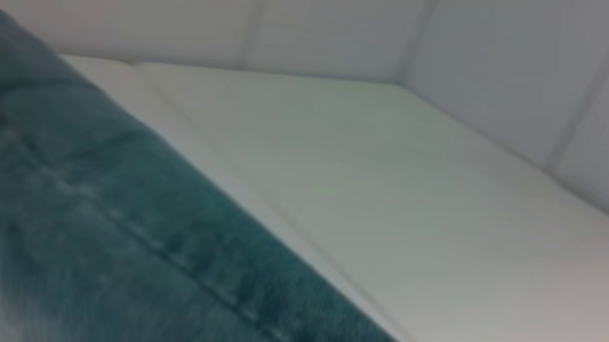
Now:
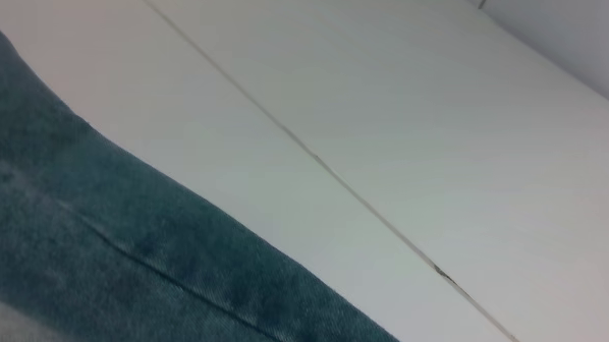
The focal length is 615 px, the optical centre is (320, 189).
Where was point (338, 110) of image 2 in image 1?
[419, 269]
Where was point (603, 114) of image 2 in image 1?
out of view
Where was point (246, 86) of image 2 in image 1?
[347, 252]
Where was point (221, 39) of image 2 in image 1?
[329, 216]
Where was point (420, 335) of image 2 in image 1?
out of view
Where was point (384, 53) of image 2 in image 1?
[461, 218]
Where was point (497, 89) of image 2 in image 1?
[565, 245]
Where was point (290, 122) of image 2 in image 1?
[380, 280]
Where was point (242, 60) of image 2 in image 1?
[345, 232]
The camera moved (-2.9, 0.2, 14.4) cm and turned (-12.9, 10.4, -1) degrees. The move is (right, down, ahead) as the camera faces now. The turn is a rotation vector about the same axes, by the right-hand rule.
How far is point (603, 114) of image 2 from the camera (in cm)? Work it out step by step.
Match in image 1: out of view, so can't triangulate
Depth by eye ≈ 70.0 cm
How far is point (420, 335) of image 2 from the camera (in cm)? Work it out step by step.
Match in image 1: out of view, so can't triangulate
Depth by eye ≈ 31.1 cm
